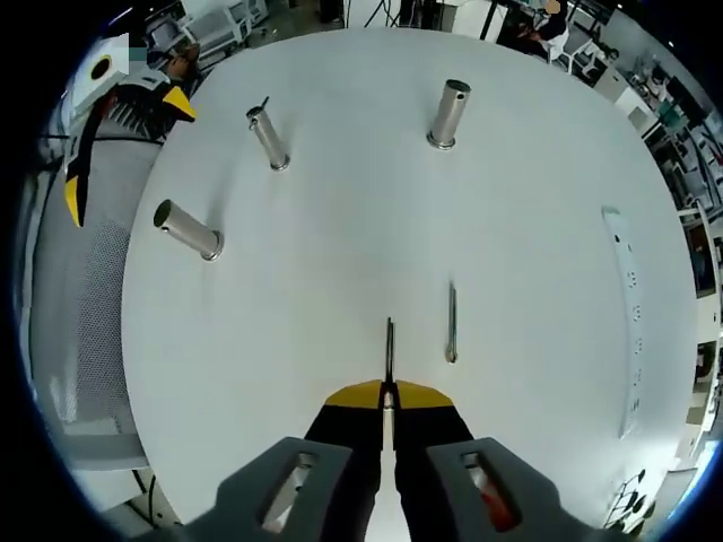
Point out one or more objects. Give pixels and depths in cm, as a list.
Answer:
- held cotter pin (389, 340): 14.7 cm
- loose cotter pin (451, 321): 15.1 cm

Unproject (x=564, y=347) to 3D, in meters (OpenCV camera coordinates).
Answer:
(0.155, 0.059, 0.147)

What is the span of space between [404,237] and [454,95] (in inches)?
4.61

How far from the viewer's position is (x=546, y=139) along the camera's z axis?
201 mm

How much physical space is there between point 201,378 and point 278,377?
0.071 m

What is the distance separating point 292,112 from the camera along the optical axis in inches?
7.71

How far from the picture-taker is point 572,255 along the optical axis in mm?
166

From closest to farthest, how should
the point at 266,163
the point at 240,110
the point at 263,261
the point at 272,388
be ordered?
1. the point at 272,388
2. the point at 263,261
3. the point at 266,163
4. the point at 240,110

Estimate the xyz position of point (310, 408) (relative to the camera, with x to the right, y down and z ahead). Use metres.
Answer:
(-0.044, 0.087, 0.136)

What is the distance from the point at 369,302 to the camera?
0.153m

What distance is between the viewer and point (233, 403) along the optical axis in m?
0.132

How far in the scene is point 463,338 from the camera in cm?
14.9

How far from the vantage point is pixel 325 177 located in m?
0.174

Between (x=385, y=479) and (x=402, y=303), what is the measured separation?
0.130m

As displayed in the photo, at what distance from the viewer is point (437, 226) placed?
16.6 cm

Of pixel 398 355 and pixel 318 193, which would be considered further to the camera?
pixel 318 193

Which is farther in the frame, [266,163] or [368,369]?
[266,163]

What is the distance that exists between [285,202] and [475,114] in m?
0.216
